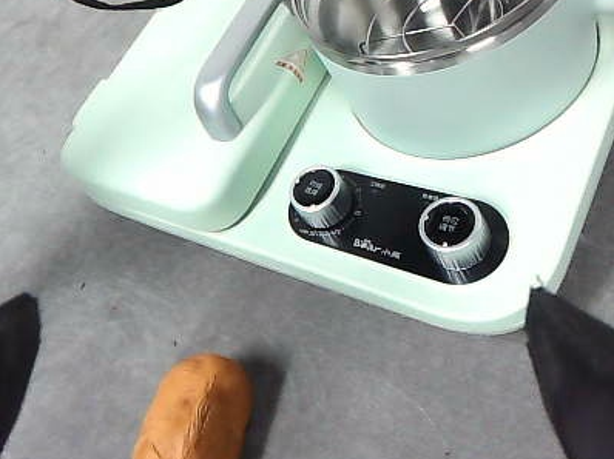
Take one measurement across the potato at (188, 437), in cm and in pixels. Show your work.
Physical size ≈ 6.0 cm
Opposite edges: (142, 422), (241, 455)
Apparent size = √((241 − 142)² + (455 − 422)²) = 104 px
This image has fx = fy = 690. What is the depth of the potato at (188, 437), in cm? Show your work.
Distance from the camera = focal length × physical size / apparent size = 690 × 6.0 / 104 = 39.8 cm
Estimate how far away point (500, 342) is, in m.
0.385
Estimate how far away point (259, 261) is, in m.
0.440
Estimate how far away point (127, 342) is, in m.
0.495
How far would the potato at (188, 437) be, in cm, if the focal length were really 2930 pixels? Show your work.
Distance from the camera = focal length × physical size / apparent size = 2930 × 6.0 / 104 = 169.0 cm
